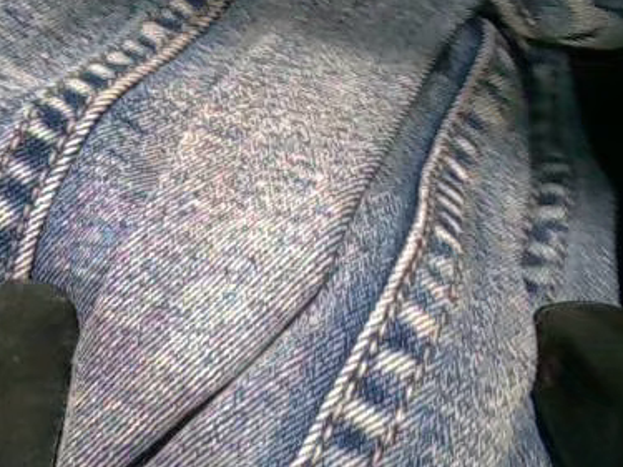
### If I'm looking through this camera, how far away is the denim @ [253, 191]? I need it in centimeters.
~10.0 centimetres

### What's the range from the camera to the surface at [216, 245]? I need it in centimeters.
~9.5 centimetres

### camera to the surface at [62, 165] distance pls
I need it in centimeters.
~10.0 centimetres

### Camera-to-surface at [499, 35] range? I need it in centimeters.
~12.4 centimetres

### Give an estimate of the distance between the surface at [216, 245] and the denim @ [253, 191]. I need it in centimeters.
~1.0 centimetres

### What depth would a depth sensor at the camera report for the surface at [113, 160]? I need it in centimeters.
~10.2 centimetres

